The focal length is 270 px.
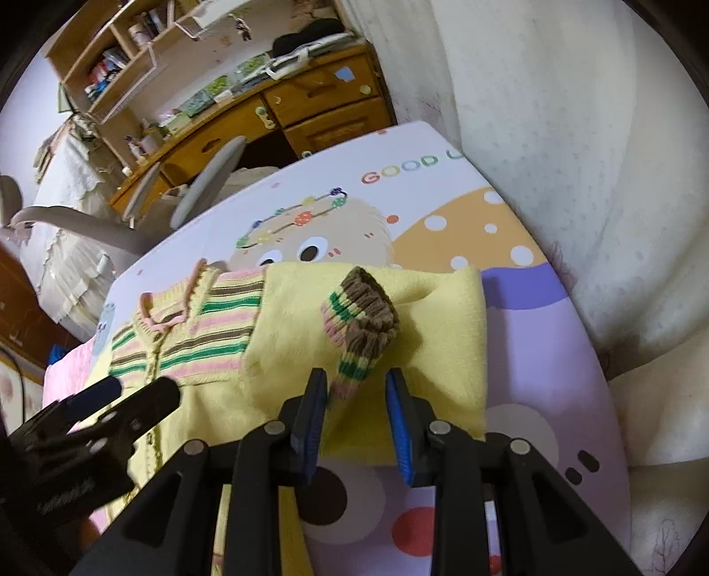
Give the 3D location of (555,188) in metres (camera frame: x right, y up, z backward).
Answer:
(0.205, 0.120, -0.205)

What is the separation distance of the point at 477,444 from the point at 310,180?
30.7 centimetres

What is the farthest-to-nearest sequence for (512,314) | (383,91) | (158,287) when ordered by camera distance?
(383,91) → (158,287) → (512,314)

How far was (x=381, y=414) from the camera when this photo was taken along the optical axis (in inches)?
5.04

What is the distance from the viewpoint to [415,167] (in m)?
0.25

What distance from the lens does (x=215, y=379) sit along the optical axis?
18.8cm

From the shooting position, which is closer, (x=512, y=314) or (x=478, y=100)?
(x=512, y=314)

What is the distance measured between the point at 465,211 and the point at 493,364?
126 mm

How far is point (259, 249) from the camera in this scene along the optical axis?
25.9 cm

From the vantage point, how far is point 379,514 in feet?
0.39

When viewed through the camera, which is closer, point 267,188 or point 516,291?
point 516,291

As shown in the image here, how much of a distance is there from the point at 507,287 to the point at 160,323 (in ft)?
1.10

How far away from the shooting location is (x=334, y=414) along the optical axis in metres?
0.12

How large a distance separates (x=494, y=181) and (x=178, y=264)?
1.367 feet

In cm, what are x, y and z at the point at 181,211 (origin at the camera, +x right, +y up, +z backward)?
(-32.1, 17.3, -40.1)

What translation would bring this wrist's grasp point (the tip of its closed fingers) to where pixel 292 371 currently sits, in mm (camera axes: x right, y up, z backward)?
(-42, -6, -40)

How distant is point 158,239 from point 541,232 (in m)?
0.66

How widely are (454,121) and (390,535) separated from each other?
1.859 ft

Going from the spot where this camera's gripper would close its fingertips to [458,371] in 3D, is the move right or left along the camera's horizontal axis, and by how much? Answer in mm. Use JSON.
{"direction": "right", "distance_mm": 49}

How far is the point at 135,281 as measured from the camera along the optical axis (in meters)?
0.36

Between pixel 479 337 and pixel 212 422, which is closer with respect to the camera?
pixel 479 337

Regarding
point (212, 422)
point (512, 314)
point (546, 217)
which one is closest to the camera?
point (512, 314)

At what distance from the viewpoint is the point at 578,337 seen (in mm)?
127

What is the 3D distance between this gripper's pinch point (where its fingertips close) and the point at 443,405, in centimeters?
4.3

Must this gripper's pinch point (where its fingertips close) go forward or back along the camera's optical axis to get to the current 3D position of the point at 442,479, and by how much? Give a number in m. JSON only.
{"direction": "back", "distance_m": 0.072}

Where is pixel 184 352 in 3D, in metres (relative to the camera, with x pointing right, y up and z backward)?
(-0.160, -0.044, -0.215)

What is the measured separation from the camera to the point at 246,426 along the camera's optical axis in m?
0.16
